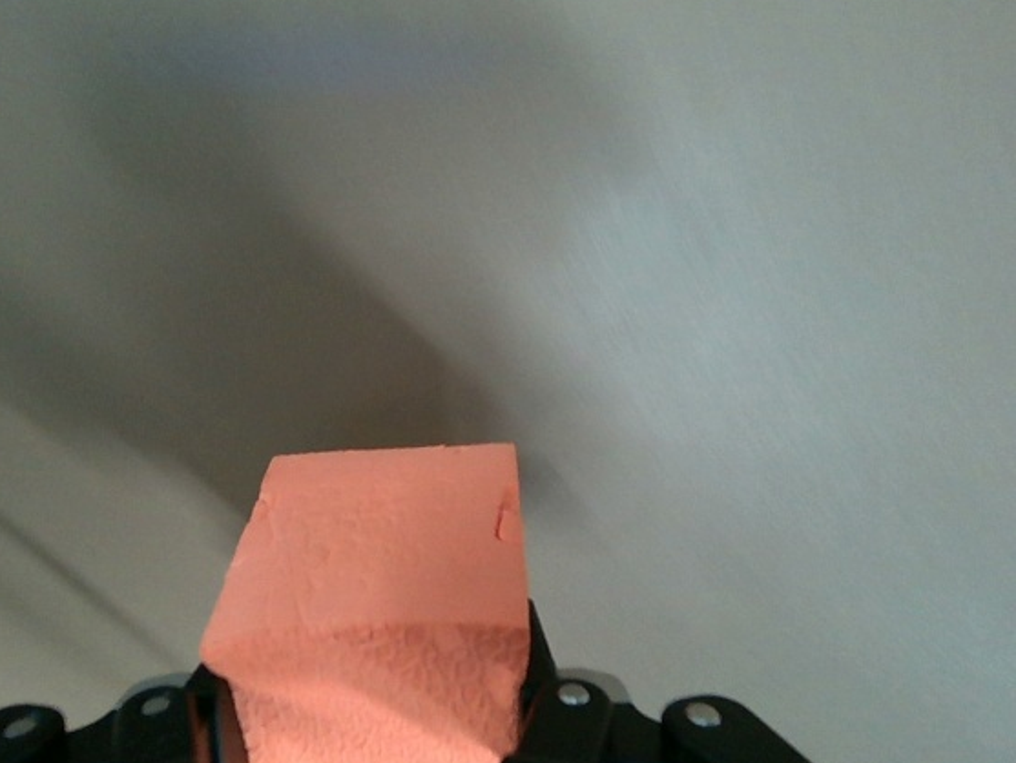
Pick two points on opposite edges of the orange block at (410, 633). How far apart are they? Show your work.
Actual size ≈ 5.4 cm
Edges: (202, 641), (527, 629)
Size in pixels = sqrt((527 - 202)^2 + (641 - 629)^2) = 325 px
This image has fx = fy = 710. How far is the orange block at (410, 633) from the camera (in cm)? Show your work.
Distance from the camera = focal length * actual size / size in pixels = 710 * 5.4 / 325 = 11.8 cm
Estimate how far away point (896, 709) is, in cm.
20.6
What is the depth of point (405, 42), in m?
0.158
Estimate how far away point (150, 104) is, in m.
0.165
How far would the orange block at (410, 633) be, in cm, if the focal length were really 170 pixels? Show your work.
Distance from the camera = focal length * actual size / size in pixels = 170 * 5.4 / 325 = 2.8 cm
